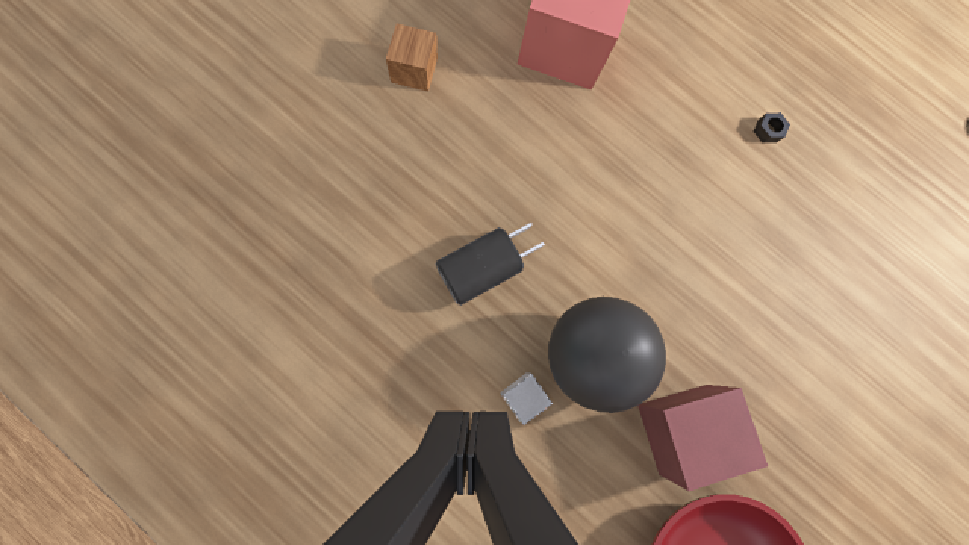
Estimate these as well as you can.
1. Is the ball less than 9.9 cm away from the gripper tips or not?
Yes
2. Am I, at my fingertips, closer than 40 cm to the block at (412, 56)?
Yes
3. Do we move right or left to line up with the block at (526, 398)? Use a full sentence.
Compared with the jaws, the block at (526, 398) is off to the right.
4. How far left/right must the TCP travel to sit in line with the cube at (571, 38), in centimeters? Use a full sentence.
In the left-right direction, the cube at (571, 38) is displaced from the claw by 4.7 cm to the right.
